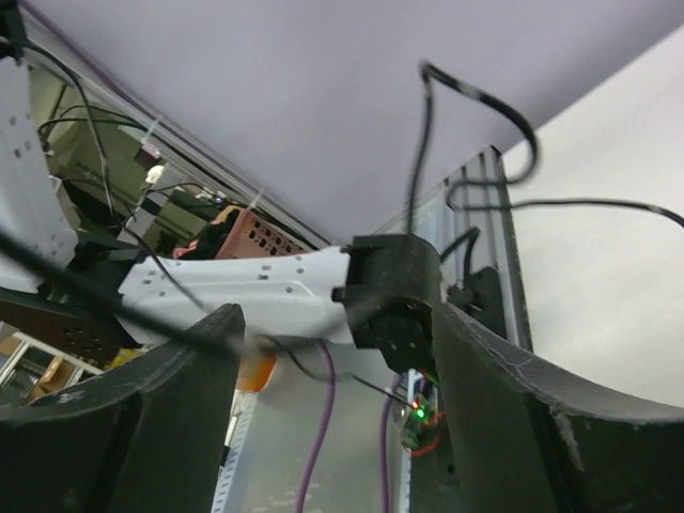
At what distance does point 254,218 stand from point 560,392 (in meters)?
0.716

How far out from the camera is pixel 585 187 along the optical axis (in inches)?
16.67

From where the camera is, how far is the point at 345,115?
60.4 centimetres

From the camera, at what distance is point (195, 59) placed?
58.0cm

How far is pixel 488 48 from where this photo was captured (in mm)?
520

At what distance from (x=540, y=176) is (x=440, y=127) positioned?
16.3 centimetres

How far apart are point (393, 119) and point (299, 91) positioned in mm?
126

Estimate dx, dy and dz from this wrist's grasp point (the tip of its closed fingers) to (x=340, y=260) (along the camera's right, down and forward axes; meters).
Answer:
(0.001, -0.014, 0.207)

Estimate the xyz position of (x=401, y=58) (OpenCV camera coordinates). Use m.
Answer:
(0.070, -0.233, 0.543)

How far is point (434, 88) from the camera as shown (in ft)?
1.842

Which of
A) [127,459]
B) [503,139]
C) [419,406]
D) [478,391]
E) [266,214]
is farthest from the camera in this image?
[266,214]

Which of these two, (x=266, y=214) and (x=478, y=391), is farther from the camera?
(x=266, y=214)

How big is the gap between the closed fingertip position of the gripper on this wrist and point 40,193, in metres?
0.298

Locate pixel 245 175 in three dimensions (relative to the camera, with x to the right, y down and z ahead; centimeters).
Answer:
(-14.6, -12.2, 69.7)

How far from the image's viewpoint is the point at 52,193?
0.354 meters

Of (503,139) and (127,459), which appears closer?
(127,459)

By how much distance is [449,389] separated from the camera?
0.415ft

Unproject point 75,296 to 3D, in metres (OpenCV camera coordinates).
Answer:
(-0.212, 0.032, 0.364)

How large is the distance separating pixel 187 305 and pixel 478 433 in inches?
12.08

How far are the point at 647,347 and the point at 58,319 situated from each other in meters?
0.433

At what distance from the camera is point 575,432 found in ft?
0.194

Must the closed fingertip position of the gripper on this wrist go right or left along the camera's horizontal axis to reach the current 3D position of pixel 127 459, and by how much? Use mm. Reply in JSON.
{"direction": "left", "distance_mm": 30}

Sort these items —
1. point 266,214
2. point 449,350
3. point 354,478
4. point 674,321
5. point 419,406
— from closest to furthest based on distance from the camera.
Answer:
1. point 449,350
2. point 674,321
3. point 419,406
4. point 354,478
5. point 266,214

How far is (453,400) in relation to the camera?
0.123 m

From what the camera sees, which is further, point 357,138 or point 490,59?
point 357,138

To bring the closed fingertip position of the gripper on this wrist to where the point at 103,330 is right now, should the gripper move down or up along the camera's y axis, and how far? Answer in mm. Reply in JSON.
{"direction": "down", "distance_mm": 43}

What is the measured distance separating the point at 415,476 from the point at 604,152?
0.338 m
